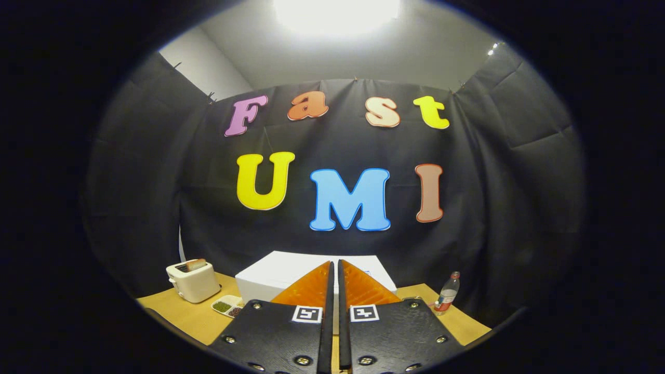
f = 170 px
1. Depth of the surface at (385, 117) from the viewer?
76.6 cm
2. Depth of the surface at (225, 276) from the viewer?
68.5 cm
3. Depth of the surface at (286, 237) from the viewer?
70.3 cm
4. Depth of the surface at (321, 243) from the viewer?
69.0 cm
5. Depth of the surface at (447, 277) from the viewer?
63.4 cm
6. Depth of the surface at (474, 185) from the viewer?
66.7 cm
